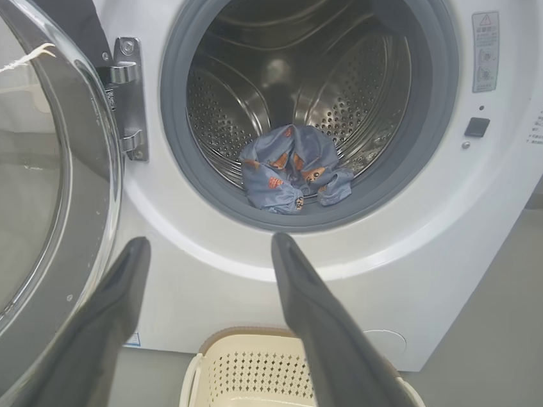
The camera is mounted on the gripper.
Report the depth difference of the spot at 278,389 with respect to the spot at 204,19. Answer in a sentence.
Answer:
How much farther the spot at 278,389 is than the spot at 204,19 from the camera: 23.1 centimetres.
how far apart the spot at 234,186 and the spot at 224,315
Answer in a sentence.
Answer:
The spot at 224,315 lies at a distance from the spot at 234,186 of about 22.2 centimetres.
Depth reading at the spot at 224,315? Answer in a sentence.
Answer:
The distance from the camera to the spot at 224,315 comes out to 52.7 centimetres.
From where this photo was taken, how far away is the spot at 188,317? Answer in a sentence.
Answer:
The depth at the spot at 188,317 is 52.8 centimetres.
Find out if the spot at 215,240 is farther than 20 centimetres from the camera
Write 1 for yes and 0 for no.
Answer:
1
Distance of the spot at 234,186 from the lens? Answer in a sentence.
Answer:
In camera coordinates, the spot at 234,186 has a depth of 48.8 centimetres.
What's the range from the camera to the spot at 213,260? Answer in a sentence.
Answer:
The distance between the lens and the spot at 213,260 is 47.7 centimetres.
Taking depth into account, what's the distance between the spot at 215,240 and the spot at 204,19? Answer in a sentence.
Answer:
The spot at 215,240 and the spot at 204,19 are 29.1 centimetres apart.
